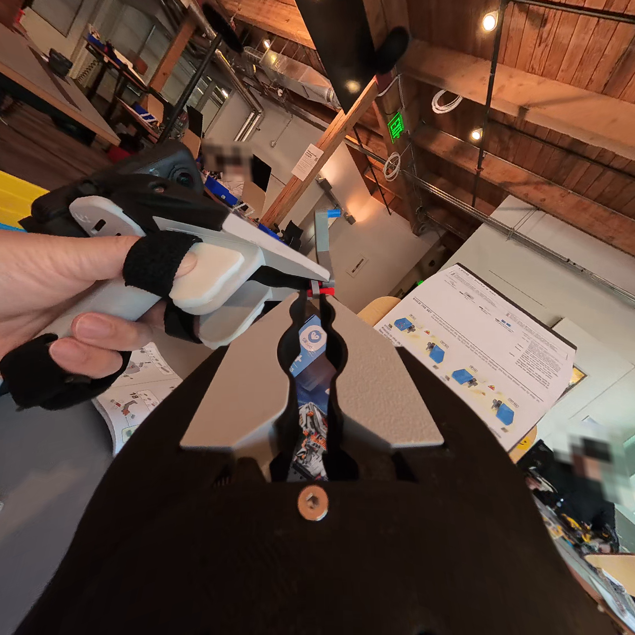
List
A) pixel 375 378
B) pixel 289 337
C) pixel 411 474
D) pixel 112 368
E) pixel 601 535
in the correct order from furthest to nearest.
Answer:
pixel 601 535 → pixel 112 368 → pixel 289 337 → pixel 375 378 → pixel 411 474

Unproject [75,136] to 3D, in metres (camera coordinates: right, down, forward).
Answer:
(-1.191, -0.893, 1.312)

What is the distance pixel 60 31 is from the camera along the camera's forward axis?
453.1cm

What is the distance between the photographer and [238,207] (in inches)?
106.24

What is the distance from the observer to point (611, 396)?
3328 mm

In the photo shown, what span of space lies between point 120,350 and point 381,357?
0.15 metres

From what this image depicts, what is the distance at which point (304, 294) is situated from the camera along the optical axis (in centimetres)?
13.0

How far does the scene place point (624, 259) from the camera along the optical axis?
10.926ft

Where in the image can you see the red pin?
(321, 292)

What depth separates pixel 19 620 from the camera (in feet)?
0.59

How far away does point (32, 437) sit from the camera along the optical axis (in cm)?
26.1

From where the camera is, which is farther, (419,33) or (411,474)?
(419,33)

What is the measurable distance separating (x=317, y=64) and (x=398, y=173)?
2.44 metres

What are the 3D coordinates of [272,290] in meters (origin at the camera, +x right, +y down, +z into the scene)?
(-0.030, -0.017, 0.173)

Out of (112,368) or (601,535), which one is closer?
(112,368)

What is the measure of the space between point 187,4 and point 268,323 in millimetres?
7388

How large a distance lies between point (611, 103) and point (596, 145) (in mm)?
302

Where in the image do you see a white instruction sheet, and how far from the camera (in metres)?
(481, 354), 0.459 metres

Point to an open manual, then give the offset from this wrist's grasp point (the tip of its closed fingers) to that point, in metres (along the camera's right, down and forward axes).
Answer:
(137,388), offset (-0.246, 0.111, 0.214)

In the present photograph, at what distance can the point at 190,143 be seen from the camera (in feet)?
9.88
